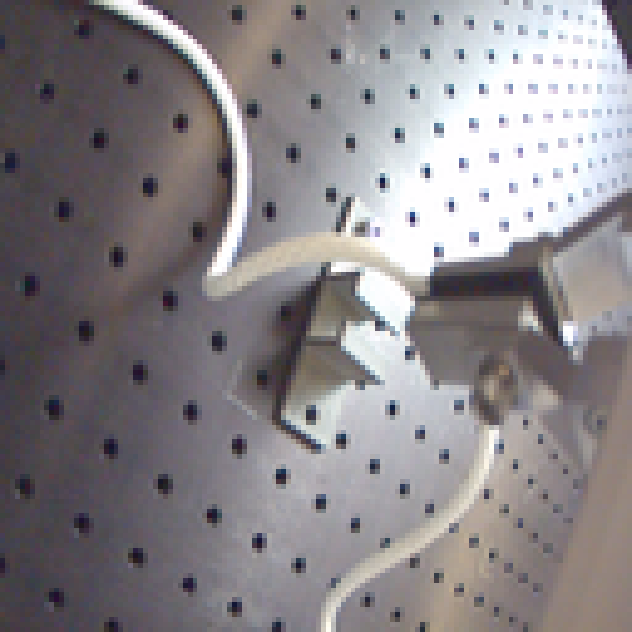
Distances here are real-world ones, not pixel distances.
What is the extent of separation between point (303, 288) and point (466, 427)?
132 millimetres

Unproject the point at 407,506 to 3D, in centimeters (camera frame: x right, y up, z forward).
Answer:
(4.7, -7.6, 27.3)

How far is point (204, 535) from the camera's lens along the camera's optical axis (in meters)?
0.204

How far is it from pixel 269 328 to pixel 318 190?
5.5cm

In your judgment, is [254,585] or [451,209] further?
[451,209]

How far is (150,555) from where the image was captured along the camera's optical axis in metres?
0.190

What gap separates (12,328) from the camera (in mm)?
161

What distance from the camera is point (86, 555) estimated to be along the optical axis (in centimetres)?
17.5

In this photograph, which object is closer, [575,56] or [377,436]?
[377,436]

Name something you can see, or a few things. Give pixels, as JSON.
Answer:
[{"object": "cable", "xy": [278, 254]}]

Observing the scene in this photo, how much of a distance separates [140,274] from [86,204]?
29 millimetres

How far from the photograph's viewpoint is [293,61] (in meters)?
0.231

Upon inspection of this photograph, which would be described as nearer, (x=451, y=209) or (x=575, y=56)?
(x=451, y=209)

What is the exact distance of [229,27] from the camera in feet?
0.693

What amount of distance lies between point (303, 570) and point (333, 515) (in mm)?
24

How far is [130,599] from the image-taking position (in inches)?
7.26

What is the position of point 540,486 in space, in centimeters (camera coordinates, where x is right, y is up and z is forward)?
(16.5, -9.4, 35.9)

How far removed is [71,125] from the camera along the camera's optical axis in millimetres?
173
